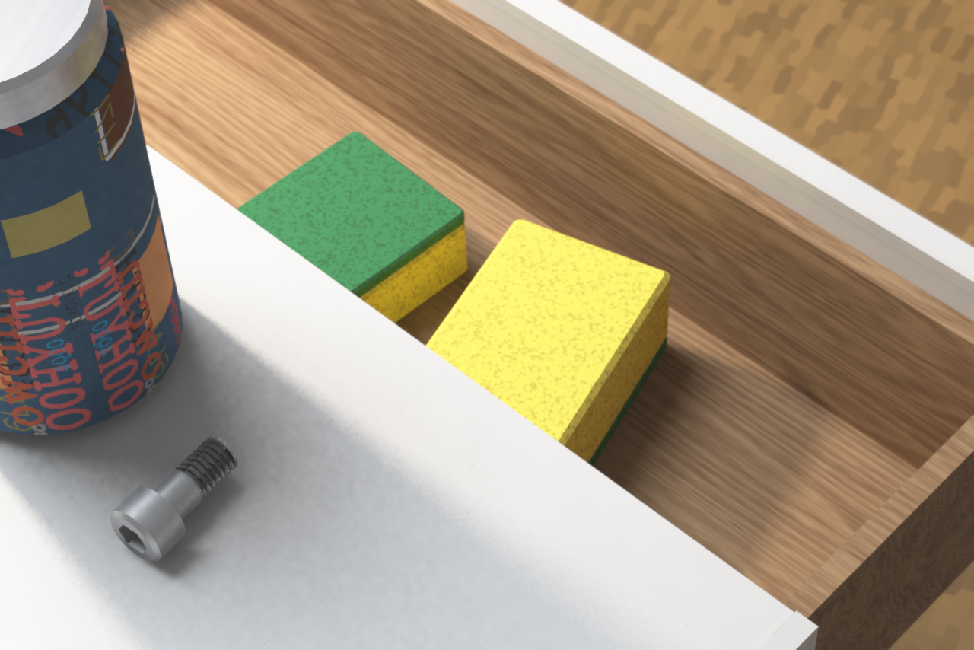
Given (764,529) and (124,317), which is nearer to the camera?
(124,317)

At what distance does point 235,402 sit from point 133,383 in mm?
31

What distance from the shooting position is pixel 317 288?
2.184 feet

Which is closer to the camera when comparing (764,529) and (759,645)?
(759,645)

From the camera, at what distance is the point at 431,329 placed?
78.8 cm

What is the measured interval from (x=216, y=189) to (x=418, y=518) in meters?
0.268

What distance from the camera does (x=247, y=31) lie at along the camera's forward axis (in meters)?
0.897

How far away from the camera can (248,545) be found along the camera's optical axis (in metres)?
0.604

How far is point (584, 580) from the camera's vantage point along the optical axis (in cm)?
59.3

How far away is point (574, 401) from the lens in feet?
2.340

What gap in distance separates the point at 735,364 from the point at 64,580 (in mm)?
275

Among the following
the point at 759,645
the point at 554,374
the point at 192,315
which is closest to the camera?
the point at 759,645

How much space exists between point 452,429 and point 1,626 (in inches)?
5.45

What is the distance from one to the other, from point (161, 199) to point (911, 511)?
25.5 cm

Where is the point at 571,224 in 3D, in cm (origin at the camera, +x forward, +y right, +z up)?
(80.8, 3.1, 3.7)

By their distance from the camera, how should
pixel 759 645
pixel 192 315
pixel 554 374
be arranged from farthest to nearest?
1. pixel 554 374
2. pixel 192 315
3. pixel 759 645

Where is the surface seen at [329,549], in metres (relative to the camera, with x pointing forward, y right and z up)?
(0.602, -0.044, -0.062)

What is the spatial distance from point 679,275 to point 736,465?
0.075m

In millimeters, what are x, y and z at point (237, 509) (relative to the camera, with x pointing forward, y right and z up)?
(612, -71, -52)

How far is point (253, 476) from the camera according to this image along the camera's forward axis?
0.620m

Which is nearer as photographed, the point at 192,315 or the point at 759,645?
the point at 759,645

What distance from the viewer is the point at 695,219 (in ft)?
2.451

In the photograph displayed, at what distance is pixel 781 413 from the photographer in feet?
2.485
